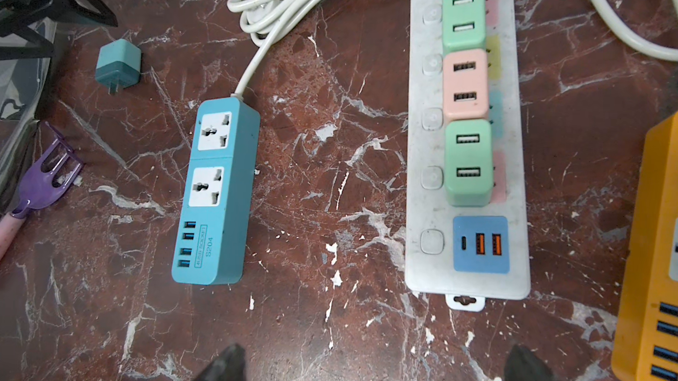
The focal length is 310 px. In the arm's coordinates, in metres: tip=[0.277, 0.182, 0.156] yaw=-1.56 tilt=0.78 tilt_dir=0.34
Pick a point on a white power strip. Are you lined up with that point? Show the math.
White power strip: pixel (430, 275)
Where the gripper would land, going straight down: (429, 307)
Gap right in the image ≈ 0.005 m
Gap up in the image ≈ 0.022 m
Image right, in the arm's axes = (cos(yaw), sin(yaw)) = (cos(-1.56), sin(-1.56)) = (0.011, -1.000)
Image up, in the arm's axes = (-sin(yaw), cos(yaw)) = (1.000, 0.011)
Move = gap right × image right + gap up × image up = 0.005 × (0.011, -1.000) + 0.022 × (1.000, 0.011) = (0.022, -0.005) m
Goal = tip + move = (0.277, 0.182) + (0.022, -0.005) = (0.299, 0.177) m
Length of the move = √(0.022² + (-0.005)²) = 0.023 m
Lined up (within 0.02 m)? 0.023 ≥ 0.02, so no
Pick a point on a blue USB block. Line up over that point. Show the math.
Blue USB block: pixel (214, 219)
Where the gripper would land, going straight down: (429, 307)
Gap right in the image ≈ -0.177 m
Gap up in the image ≈ 0.067 m
Image right, in the arm's axes = (cos(yaw), sin(yaw)) = (cos(-1.56), sin(-1.56)) = (0.011, -1.000)
Image up, in the arm's axes = (-sin(yaw), cos(yaw)) = (1.000, 0.011)
Move = gap right × image right + gap up × image up = -0.177 × (0.011, -1.000) + 0.067 × (1.000, 0.011) = (0.065, 0.178) m
Goal = tip + move = (0.277, 0.182) + (0.065, 0.178) = (0.342, 0.360) m
Length of the move = √(0.065² + 0.178²) = 0.189 m
Lined up already (within 0.02 m)? 0.189 ≥ 0.02, so no
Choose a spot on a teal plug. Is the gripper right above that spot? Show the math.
Teal plug: pixel (116, 73)
Where the gripper would land, going straight down: (429, 307)
Gap right in the image ≈ -0.346 m
Gap up in the image ≈ 0.239 m
Image right, in the arm's axes = (cos(yaw), sin(yaw)) = (cos(-1.56), sin(-1.56)) = (0.011, -1.000)
Image up, in the arm's axes = (-sin(yaw), cos(yaw)) = (1.000, 0.011)
Move = gap right × image right + gap up × image up = -0.346 × (0.011, -1.000) + 0.239 × (1.000, 0.011) = (0.235, 0.349) m
Goal = tip + move = (0.277, 0.182) + (0.235, 0.349) = (0.512, 0.531) m
Length of the move = √(0.235² + 0.349²) = 0.421 m
Lined up (within 0.02 m)? 0.421 ≥ 0.02, so no
